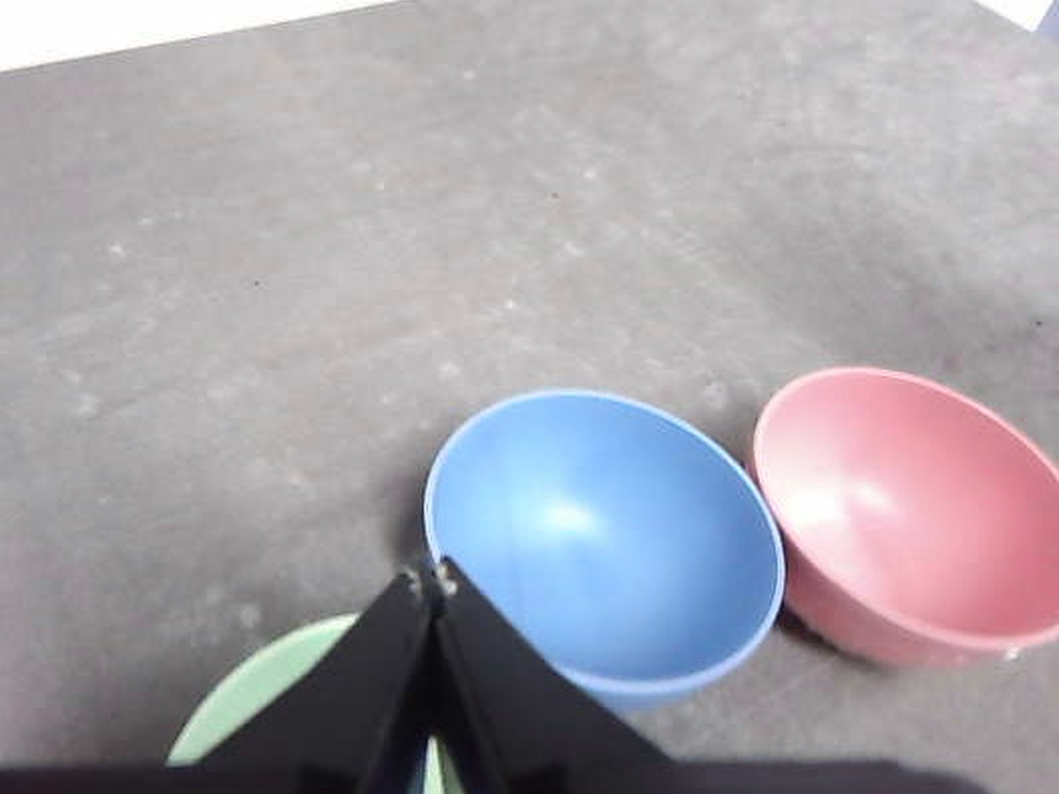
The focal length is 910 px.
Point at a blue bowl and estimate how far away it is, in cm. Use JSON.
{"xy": [601, 521], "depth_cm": 45.1}
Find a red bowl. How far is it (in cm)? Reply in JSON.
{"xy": [913, 503], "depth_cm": 48.8}
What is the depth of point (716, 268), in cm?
61.9
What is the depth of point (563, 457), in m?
0.447
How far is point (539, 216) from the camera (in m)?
0.641
